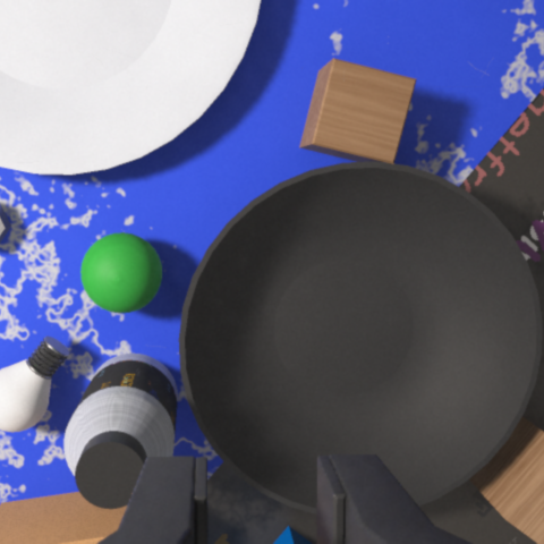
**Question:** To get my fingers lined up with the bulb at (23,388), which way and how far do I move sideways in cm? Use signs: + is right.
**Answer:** -10.8

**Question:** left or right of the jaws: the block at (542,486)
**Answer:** right

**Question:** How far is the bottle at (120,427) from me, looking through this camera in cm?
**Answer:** 30.0

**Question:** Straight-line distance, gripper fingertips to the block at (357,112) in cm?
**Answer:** 24.1

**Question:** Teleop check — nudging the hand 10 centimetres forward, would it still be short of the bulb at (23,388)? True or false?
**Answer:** true

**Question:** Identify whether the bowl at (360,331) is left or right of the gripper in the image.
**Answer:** right

